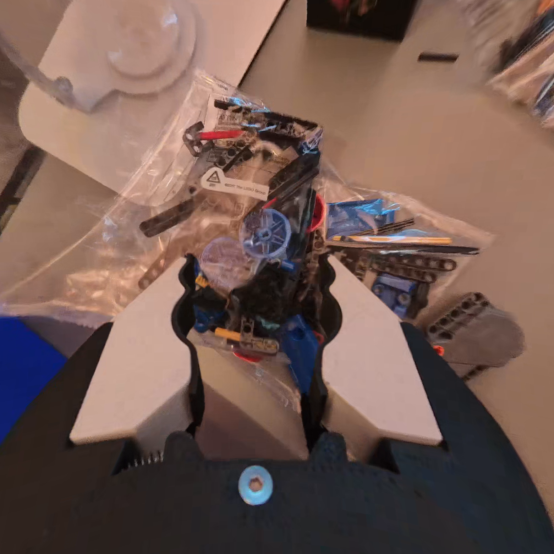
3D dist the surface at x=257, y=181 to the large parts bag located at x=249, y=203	1.5 cm
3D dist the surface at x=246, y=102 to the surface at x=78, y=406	18.7 cm
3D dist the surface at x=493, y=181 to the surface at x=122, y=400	24.2 cm
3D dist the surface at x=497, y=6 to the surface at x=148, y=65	23.3 cm
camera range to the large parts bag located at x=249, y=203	16.2 cm
